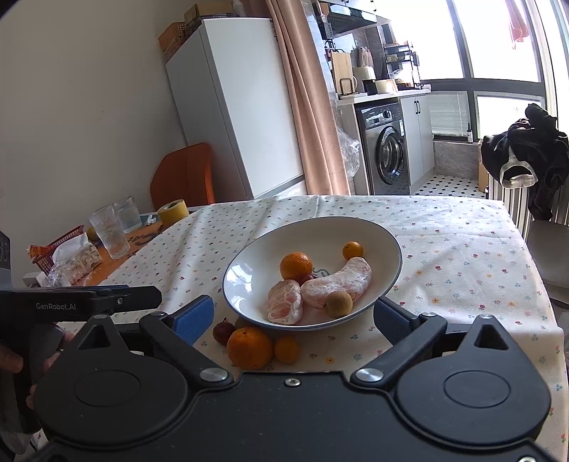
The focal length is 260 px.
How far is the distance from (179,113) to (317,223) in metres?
1.332

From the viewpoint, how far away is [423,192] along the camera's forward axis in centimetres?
212.8

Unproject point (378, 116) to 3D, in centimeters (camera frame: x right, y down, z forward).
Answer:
(60.0, -82.1, 163.4)

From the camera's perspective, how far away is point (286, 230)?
1.250ft

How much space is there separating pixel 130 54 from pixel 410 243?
1626mm

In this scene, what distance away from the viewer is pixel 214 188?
1.336 m

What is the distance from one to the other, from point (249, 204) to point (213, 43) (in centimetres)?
78.3

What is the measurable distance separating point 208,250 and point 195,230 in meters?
0.101

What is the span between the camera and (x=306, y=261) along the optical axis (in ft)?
0.984

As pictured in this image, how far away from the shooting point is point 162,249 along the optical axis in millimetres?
514

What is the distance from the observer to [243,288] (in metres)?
0.306

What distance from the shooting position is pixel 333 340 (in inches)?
9.26

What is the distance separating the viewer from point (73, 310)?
0.131m

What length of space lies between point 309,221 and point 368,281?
14.1 cm

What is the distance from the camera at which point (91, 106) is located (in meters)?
0.964

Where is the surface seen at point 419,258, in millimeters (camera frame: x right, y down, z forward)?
(159, 30, 303)

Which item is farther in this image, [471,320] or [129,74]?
[129,74]

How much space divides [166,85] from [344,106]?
3.519 ft

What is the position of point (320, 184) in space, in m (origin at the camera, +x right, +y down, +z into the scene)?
(0.147, -0.258, 1.352)

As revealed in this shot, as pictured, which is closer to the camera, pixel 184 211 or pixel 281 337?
pixel 281 337

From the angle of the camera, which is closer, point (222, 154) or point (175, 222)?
point (175, 222)

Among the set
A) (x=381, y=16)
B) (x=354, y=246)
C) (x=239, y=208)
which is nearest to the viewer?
(x=354, y=246)

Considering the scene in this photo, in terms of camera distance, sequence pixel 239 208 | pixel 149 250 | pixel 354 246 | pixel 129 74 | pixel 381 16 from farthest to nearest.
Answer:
pixel 381 16 → pixel 129 74 → pixel 239 208 → pixel 149 250 → pixel 354 246
